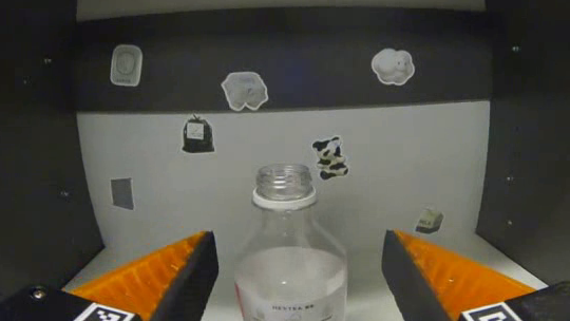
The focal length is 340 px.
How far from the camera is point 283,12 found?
1.002 ft

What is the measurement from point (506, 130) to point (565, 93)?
10.3 centimetres

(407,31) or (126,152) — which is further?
(126,152)

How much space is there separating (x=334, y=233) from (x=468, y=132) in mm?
198

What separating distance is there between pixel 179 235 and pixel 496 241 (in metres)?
0.369

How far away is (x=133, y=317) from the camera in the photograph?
8.3 cm

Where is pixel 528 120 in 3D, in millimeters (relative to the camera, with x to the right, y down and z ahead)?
(239, -30, 270)

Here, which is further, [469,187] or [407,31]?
[469,187]

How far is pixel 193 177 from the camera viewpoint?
0.357 meters

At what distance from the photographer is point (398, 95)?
12.94 inches

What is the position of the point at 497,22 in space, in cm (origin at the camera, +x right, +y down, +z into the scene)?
(23.3, -15.7, 28.4)

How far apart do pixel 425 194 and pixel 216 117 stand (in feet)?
0.819

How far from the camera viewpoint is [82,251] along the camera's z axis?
337 mm

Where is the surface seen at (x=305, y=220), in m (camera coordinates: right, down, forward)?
(0.009, 0.032, 0.155)

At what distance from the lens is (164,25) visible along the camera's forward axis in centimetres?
31.0

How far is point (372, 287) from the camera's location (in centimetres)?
32.6

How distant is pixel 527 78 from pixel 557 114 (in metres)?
0.059

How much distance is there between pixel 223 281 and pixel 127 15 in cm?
34.7

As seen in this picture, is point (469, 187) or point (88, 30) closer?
point (88, 30)

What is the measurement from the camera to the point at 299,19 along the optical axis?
0.307 m

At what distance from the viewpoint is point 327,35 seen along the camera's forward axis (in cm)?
31.2
